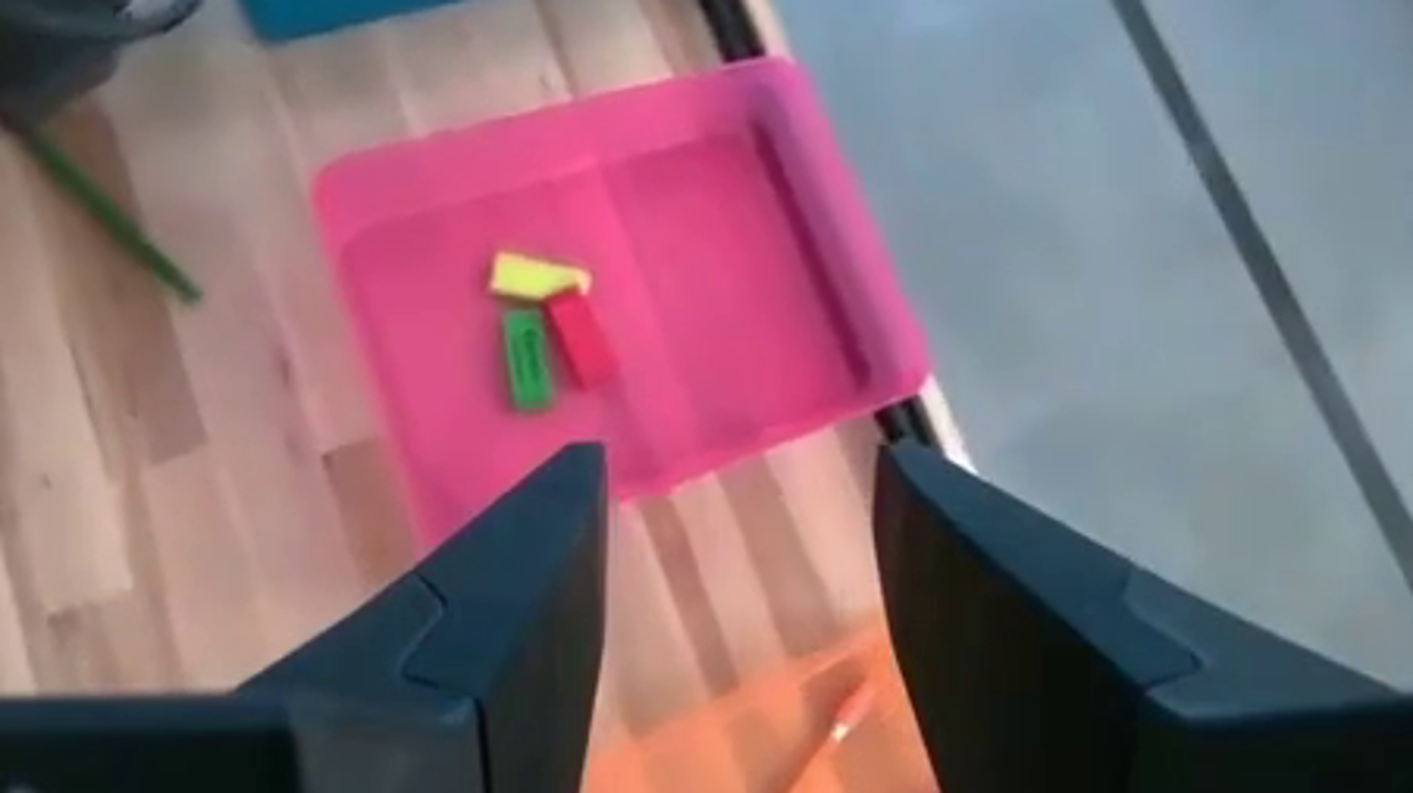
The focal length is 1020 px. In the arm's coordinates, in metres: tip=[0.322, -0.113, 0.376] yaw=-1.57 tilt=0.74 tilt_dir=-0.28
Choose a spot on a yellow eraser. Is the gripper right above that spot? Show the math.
Yellow eraser: at (531, 277)
Spot straight below the gripper: (469, 628)
Offset right in the picture ~ 0.018 m
Offset up in the picture ~ 0.170 m
Picture right, in the arm's axes = (cos(yaw), sin(yaw)) = (cos(-1.57), sin(-1.57)) = (0.001, -1.000)
Picture up, in the arm's axes = (-sin(yaw), cos(yaw)) = (1.000, 0.001)
Move = offset right * picture right + offset up * picture up = 0.018 * (0.001, -1.000) + 0.170 * (1.000, 0.001) = (0.170, -0.018) m
Target = tip + move = (0.322, -0.113) + (0.170, -0.018) = (0.492, -0.131) m
Length of the move = sqrt(0.170**2 + (-0.018)**2) = 0.171 m
Lined up (within 0.02 m)? 0.171 >= 0.02, so no
